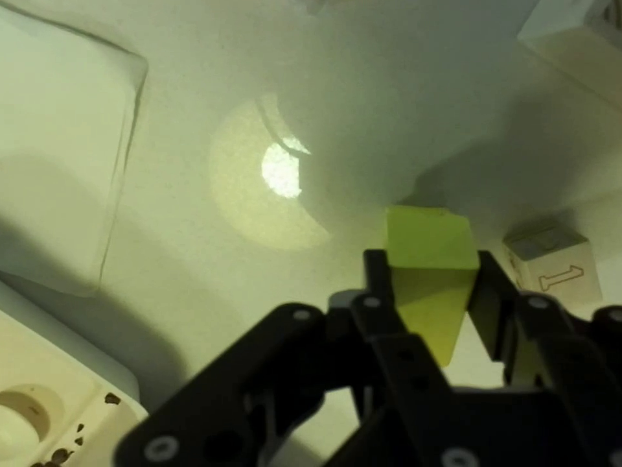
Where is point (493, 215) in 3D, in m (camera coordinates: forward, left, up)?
(0.228, -0.089, 0.009)

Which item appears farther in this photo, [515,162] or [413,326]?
[515,162]

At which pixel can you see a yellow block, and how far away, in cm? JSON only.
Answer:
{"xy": [432, 238], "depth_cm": 17.9}

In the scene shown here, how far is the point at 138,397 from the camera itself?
0.809 feet

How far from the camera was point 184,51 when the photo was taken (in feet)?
0.700

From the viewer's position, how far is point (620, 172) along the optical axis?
0.713 ft

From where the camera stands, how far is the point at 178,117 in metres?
0.223

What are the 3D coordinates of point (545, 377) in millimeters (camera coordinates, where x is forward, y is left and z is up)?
(92, -47, -29)

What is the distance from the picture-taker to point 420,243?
176 millimetres

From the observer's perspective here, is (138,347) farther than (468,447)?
Yes

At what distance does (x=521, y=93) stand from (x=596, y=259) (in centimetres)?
9.3

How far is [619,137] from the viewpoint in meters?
0.212

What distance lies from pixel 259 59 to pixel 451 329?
14.1cm

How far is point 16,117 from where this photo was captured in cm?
22.6

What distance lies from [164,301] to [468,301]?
0.524 feet

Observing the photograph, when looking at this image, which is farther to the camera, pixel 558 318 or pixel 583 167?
pixel 583 167

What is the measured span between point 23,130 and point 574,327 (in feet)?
0.783

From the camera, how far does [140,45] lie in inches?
8.42
